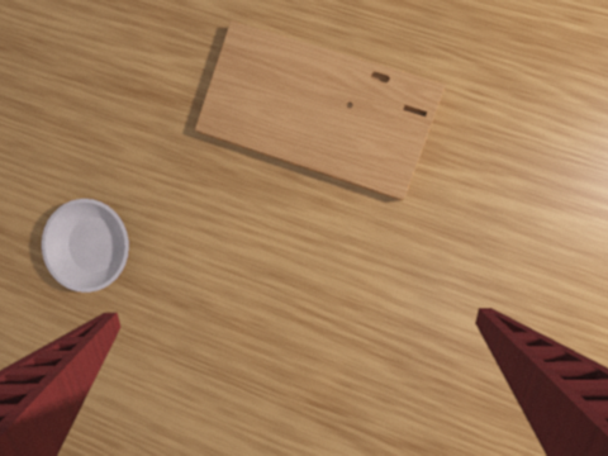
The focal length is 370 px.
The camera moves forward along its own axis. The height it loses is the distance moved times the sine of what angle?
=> Around 86°.
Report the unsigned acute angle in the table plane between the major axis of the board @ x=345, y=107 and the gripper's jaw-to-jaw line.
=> Around 20°.
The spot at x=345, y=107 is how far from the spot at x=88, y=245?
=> Around 24.9 centimeters.
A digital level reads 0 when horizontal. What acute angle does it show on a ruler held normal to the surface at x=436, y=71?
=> Around 90°.
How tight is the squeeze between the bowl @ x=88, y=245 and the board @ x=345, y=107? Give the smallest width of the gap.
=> Around 9.5 centimeters.
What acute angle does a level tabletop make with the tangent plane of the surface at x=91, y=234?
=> Around 0°.
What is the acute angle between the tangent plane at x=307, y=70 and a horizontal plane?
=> Around 0°.
